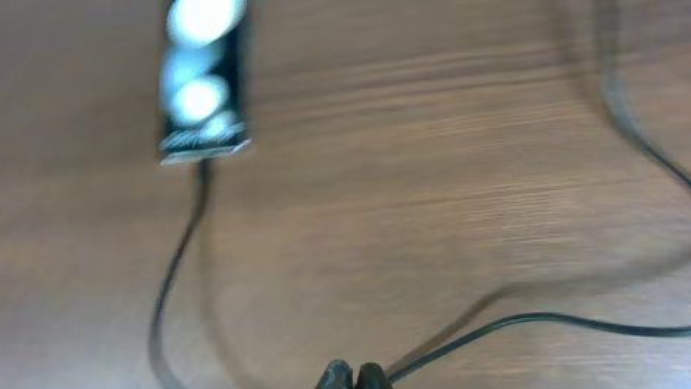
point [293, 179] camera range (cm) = 34
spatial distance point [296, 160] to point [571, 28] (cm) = 20
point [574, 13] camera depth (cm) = 31
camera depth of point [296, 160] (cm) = 34
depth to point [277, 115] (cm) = 35
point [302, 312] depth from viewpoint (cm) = 31
